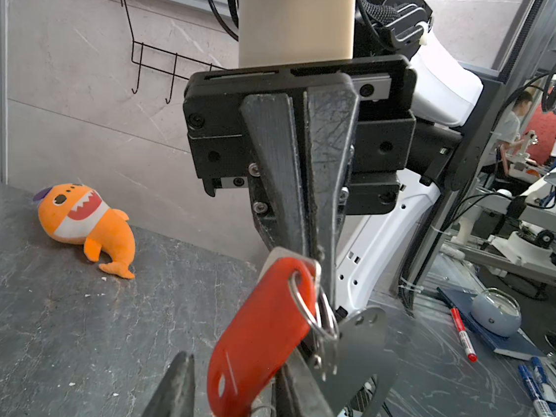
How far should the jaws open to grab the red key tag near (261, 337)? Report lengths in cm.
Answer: 1.8
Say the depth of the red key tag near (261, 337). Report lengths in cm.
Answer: 8.7
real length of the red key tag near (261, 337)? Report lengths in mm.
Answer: 44
